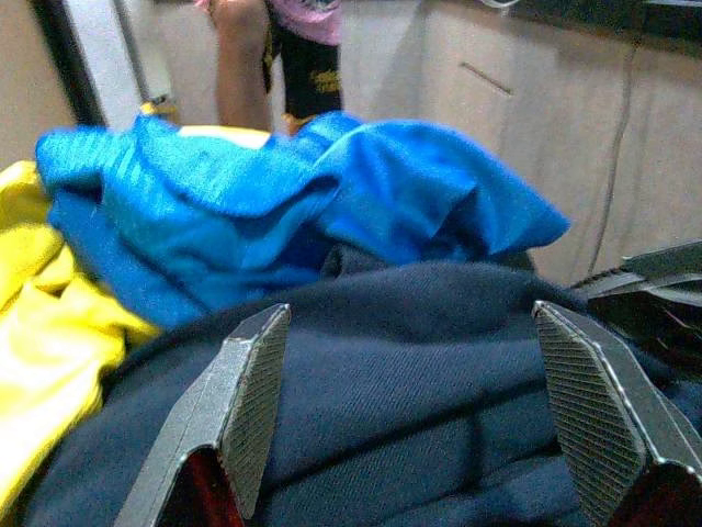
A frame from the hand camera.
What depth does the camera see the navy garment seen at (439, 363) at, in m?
Approximately 0.150 metres.

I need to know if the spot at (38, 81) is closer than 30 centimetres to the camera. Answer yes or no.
No.

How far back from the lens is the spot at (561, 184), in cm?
Approximately 98.6 centimetres.

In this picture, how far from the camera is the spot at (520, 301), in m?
Approximately 0.182 metres.

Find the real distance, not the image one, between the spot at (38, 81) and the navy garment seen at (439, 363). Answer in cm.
Approximately 89.0 centimetres.

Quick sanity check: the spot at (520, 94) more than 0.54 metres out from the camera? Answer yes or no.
Yes.

